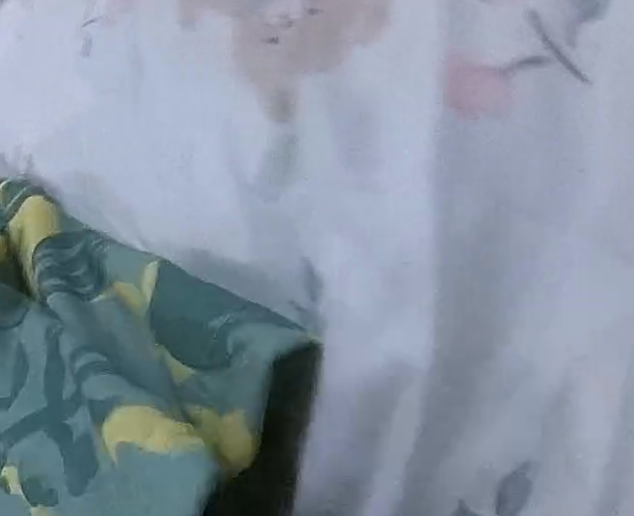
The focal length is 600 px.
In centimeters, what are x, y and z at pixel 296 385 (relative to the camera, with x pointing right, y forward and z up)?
(-0.4, 11.7, -2.5)

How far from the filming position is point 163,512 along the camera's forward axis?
0.099 meters

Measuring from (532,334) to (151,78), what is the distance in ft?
0.408

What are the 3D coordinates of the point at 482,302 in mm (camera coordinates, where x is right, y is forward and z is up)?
(28, 99, -6)

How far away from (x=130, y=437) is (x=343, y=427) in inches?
1.72

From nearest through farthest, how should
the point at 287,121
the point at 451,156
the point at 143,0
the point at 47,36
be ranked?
the point at 451,156, the point at 287,121, the point at 143,0, the point at 47,36

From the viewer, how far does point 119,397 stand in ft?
0.400

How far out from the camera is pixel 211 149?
0.469 feet

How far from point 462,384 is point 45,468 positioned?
10.9 centimetres

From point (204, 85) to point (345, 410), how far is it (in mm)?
90

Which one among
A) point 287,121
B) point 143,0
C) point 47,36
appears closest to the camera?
point 287,121

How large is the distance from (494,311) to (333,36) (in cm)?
6.8

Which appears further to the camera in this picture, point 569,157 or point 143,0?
point 143,0

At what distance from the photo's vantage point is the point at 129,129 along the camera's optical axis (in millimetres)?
165

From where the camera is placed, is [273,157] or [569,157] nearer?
[569,157]

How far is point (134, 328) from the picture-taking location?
129 mm

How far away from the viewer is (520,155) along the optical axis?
0.098 m

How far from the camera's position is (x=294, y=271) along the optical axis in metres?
0.123

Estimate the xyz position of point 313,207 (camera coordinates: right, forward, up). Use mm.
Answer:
(-1, 122, 10)

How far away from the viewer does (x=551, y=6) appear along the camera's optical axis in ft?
0.319

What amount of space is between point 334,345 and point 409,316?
1.7cm

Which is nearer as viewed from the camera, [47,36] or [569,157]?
[569,157]

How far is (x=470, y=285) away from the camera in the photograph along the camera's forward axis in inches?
3.94
